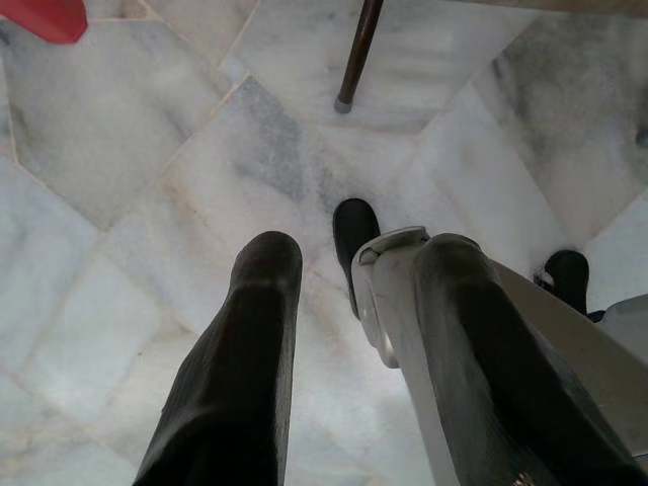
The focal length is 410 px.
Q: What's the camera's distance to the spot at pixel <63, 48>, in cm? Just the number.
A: 61.4
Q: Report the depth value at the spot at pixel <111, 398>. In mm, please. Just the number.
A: 713
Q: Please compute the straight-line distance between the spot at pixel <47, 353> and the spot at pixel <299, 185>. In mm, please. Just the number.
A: 519
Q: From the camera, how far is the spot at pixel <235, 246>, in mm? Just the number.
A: 664
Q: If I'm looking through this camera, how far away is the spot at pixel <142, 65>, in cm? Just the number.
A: 61.9
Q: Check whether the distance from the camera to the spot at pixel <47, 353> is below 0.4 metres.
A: Nope
